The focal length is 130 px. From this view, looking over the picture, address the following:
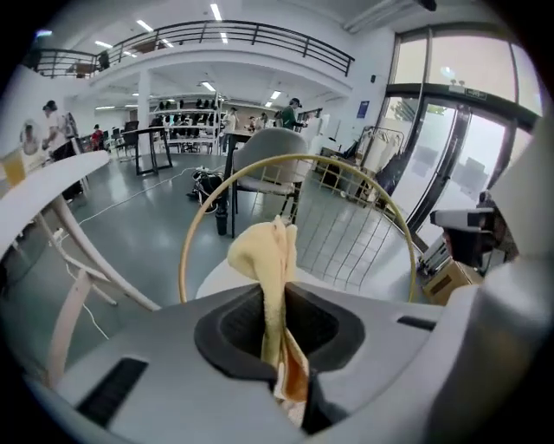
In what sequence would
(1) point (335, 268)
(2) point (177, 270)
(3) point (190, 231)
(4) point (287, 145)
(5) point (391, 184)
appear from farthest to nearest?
(5) point (391, 184)
(1) point (335, 268)
(2) point (177, 270)
(4) point (287, 145)
(3) point (190, 231)

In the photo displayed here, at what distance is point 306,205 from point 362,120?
101.16 inches

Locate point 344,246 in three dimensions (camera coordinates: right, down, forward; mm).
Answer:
(696, 266, 1242)

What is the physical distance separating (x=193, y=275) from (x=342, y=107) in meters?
4.65

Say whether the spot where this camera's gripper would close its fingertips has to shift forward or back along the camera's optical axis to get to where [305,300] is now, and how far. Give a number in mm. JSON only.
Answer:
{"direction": "back", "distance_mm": 25}

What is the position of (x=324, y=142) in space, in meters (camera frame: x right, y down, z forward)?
(1.304, -2.166, 3.201)

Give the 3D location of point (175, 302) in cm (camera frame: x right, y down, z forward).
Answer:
(-55.2, 44.3, 53.6)

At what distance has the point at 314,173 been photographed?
3389 mm

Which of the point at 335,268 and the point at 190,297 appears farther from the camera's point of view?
the point at 335,268

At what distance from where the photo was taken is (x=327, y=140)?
10.464ft

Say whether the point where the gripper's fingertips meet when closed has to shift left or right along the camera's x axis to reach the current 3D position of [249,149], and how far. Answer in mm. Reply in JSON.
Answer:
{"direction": "left", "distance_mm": 136}

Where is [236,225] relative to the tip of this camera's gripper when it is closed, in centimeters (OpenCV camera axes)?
(-35.9, -0.9, 100.3)

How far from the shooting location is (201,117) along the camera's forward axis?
2.65 meters

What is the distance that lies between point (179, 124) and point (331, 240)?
4.37 m

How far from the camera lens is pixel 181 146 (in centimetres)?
295.4

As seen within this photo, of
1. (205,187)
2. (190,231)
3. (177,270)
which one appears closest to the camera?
(190,231)

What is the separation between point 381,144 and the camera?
6.883 feet

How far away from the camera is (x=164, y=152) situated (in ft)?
8.89

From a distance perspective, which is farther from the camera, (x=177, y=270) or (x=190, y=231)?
(x=177, y=270)

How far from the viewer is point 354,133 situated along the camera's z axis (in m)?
2.46

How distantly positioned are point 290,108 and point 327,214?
2349 mm

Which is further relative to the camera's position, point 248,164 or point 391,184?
point 391,184

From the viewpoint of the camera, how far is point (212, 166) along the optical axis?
2.23 m

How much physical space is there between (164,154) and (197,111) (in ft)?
4.42

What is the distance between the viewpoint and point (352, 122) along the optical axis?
2.47 metres

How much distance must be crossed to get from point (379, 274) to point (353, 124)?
3280mm

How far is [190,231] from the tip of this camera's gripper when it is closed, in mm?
228
